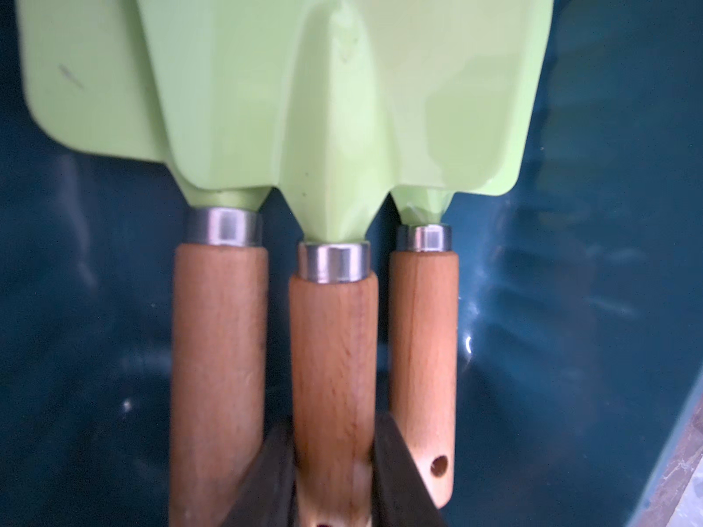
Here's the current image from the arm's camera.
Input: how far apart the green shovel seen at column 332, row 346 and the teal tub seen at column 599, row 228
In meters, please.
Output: Around 0.088 metres.
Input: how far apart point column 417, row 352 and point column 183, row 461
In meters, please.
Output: Around 0.067 metres.
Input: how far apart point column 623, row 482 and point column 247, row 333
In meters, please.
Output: Around 0.116 metres.
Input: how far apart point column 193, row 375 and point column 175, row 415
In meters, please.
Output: Around 0.011 metres.
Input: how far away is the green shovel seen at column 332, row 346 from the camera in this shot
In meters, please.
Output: Around 0.066 metres.
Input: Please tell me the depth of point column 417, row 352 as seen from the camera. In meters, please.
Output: Around 0.093 metres.
